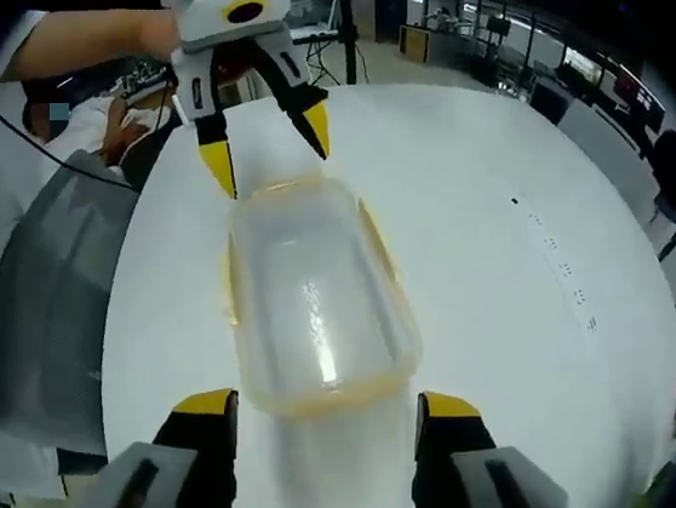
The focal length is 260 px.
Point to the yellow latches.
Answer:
[377,237]

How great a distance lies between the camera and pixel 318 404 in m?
0.18

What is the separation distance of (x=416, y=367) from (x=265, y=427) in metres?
0.14

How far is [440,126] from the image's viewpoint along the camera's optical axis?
42.9 centimetres

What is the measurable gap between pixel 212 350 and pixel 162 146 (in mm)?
896

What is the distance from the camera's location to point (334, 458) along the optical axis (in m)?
0.15

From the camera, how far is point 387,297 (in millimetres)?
232

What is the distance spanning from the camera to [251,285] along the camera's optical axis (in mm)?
244

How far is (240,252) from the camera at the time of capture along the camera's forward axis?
0.877ft

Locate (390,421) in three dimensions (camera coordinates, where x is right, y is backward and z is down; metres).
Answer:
(0.044, -0.169, 0.132)

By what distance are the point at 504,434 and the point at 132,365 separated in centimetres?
37.8

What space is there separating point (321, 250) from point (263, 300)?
0.08m

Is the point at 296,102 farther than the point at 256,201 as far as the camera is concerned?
No

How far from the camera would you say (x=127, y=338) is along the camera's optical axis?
0.675ft

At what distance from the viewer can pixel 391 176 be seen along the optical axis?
1.093 feet

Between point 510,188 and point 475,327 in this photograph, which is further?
point 510,188

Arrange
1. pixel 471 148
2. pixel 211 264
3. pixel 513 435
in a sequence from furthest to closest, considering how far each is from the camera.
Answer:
pixel 471 148 > pixel 211 264 > pixel 513 435

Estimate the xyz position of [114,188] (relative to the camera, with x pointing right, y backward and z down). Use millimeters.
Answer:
(-402, -321, -129)
